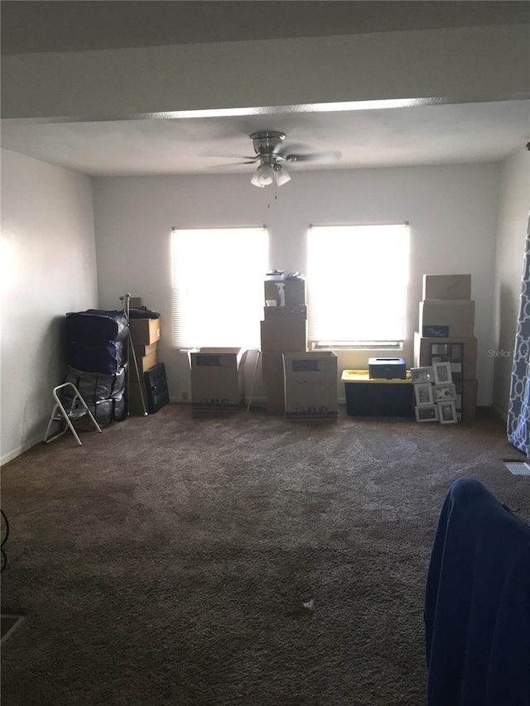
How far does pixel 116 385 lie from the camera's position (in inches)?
210

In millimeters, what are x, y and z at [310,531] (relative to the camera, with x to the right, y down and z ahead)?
(253, 1004, 3145)

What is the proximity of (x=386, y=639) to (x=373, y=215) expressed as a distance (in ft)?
14.2

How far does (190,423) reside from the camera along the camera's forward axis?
535 cm

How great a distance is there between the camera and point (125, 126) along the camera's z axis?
12.6 feet

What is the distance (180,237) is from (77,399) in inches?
80.1

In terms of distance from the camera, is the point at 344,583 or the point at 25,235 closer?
the point at 344,583

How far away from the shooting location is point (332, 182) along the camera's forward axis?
5.70m

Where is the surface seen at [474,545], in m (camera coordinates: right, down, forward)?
(0.49, 0.45, 1.31)

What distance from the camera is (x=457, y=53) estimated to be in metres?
2.44

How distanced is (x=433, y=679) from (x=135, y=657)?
4.10ft

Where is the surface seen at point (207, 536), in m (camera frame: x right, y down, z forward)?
(-0.32, 1.02, 3.11)

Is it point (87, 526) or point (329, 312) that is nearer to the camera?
point (87, 526)

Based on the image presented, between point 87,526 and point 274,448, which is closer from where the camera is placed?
point 87,526

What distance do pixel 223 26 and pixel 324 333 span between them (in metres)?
3.83

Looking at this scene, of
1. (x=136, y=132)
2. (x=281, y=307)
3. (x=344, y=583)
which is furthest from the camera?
(x=281, y=307)

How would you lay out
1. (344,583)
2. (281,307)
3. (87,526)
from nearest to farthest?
1. (344,583)
2. (87,526)
3. (281,307)

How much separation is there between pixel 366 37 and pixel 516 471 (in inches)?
119

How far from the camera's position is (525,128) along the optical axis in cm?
408

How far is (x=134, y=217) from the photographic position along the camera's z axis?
5996 mm

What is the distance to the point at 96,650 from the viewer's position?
2.22 m

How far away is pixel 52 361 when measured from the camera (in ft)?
16.9

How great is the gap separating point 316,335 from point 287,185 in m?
1.58
